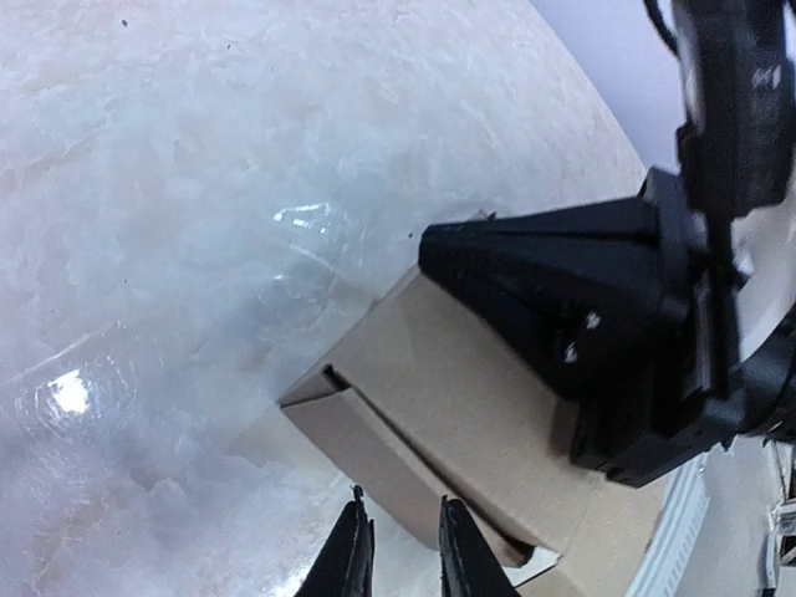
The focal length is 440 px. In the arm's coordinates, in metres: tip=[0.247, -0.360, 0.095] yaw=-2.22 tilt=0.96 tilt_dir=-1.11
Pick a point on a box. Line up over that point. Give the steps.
Box: pixel (421, 404)
Spot straight below the gripper: (286, 491)
Gap right in the picture ~ 0.022 m
Gap up in the picture ~ 0.032 m
Picture right, in the arm's axes = (cos(yaw), sin(yaw)) = (cos(-2.22), sin(-2.22)) = (-0.605, -0.797)
Picture up, in the arm's axes = (-sin(yaw), cos(yaw)) = (0.797, -0.605)
Move = gap right * picture right + gap up * picture up = 0.022 * (-0.605, -0.797) + 0.032 * (0.797, -0.605) = (0.012, -0.037) m
Target = tip + move = (0.247, -0.360) + (0.012, -0.037) = (0.259, -0.397) m
Distance to move = sqrt(0.012**2 + (-0.037)**2) = 0.039 m
Lined up to begin with (within 0.02 m)? 0.039 >= 0.02, so no
